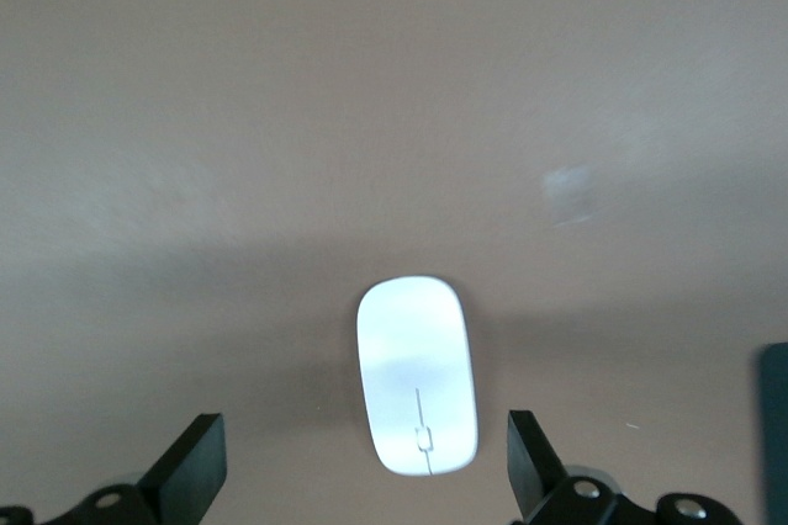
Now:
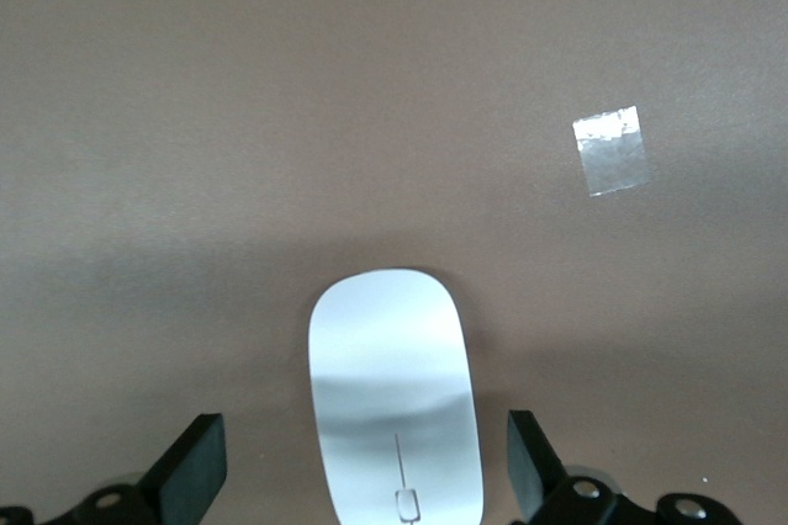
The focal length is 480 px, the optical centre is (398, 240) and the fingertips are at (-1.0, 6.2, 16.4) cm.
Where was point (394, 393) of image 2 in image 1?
[417, 361]
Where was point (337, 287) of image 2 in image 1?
[375, 290]
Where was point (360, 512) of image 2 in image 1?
[391, 441]
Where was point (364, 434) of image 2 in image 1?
[395, 388]
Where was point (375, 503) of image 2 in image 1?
[401, 437]
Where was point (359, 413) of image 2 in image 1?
[392, 374]
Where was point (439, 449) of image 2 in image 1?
[447, 398]
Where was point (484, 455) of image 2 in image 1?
[478, 399]
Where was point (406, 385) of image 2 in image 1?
[425, 356]
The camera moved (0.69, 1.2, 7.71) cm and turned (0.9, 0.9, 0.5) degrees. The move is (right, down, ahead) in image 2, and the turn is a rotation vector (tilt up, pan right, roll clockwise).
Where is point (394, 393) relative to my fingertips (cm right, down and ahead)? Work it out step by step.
Same point in image 1: (417, 361)
Lens distortion: small
Corrected for the turn = (417, 361) rotated by (-0.9, -0.9, -0.5) degrees = (411, 369)
Disparity in y = 369 − 393 = -24 px
Pixels from centre = 369 − 240 = 129 px
Depth = (focal length × move down − pixels from centre × move ahead) / disparity = (480 × 1.2 − 129 × 7.71) / (-24) = (576 − 994.59) / (-24) = -418.59 / (-24) = 17.4 cm
Right of the camera = (x − centre x) × depth / focal length = (394 − 398) × 17.4 / 480 = -0.1 cm
Down from the camera = (y − centre y) × depth / focal length = (393 − 240) × 17.4 / 480 = 5.5 cm
Offset = (right, down, depth) − fingertips = (-0.1, 5.5, 17.4) − (-1.0, 6.2, 16.4) = (0.9, -0.7, 1.0) cm
Between the fingers? maybe
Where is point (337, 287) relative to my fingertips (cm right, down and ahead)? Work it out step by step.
Same point in image 1: (375, 290)
Lens distortion: small
Corrected for the turn = (375, 290) rotated by (-0.9, -0.9, -0.5) degrees = (368, 298)
Disparity in x = 368 − 337 = 31 px
Pixels from centre = 368 − 398 = -30 px
Depth = (focal length × move right − pixels from centre × move ahead) / disparity = (480 × 0.69 − (-30) × 7.71) / 31 = (331.2 − (-231.3)) / 31 = 562.5 / 31 = 18.1 cm
Right of the camera = (x − centre x) × depth / focal length = (337 − 398) × 18.1 / 480 = -2.3 cm
Down from the camera = (y − centre y) × depth / focal length = (287 − 240) × 18.1 / 480 = 1.8 cm
Offset = (right, down, depth) − fingertips = (-2.3, 1.8, 18.1) − (-1.0, 6.2, 16.4) = (-1.3, -4.4, 1.7) cm
Between the fingers? no
